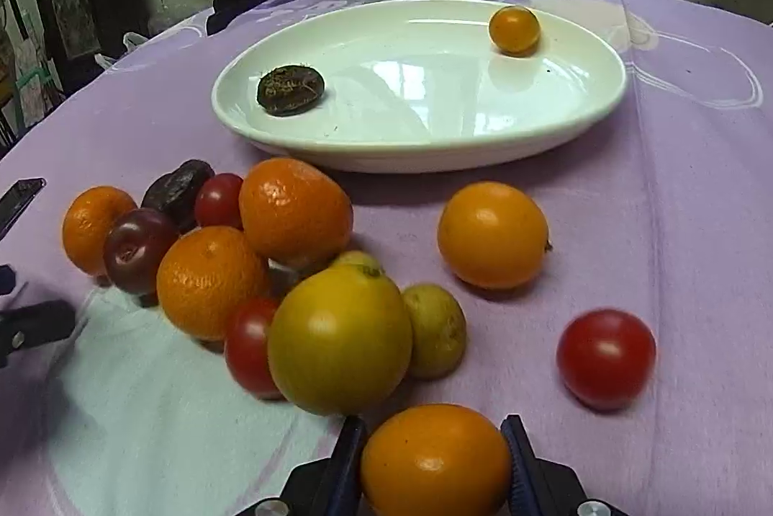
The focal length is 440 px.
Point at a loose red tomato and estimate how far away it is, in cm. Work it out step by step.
Location: (607, 358)
Opposite edges: (582, 404), (628, 312)
Apparent size = sqrt((628 - 582)^2 + (404 - 312)^2) = 103 px
True size: about 3.0 cm
Depth = focal length * true size / apparent size = 440 * 3.0 / 103 = 12.8 cm
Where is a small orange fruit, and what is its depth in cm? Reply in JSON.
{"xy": [513, 30], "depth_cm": 26.6}
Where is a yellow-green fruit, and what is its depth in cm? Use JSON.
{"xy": [340, 341], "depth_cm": 9.7}
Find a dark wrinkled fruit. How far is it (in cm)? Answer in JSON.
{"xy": [289, 91], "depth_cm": 22.8}
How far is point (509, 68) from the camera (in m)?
0.273
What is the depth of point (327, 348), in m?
0.097
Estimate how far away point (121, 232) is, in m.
0.153
